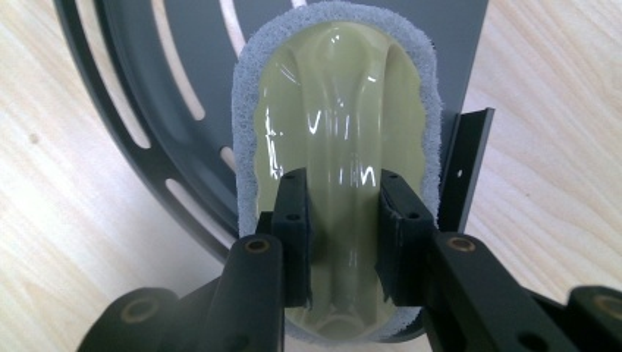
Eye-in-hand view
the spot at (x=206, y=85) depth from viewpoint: 18.9 cm
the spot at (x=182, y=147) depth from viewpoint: 19.3 cm
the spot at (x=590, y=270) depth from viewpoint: 18.7 cm
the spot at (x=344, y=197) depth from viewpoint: 8.5 cm
